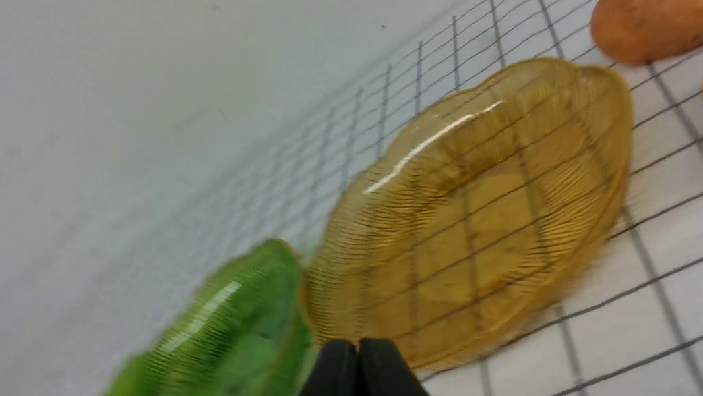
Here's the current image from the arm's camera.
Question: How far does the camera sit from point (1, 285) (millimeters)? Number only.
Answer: 1150

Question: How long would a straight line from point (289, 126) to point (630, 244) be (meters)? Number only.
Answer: 0.605

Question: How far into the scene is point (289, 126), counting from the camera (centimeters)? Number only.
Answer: 85.9

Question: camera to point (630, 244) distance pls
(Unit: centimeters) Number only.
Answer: 31.2

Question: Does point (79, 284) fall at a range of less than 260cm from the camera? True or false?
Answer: true

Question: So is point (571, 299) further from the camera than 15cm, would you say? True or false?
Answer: true

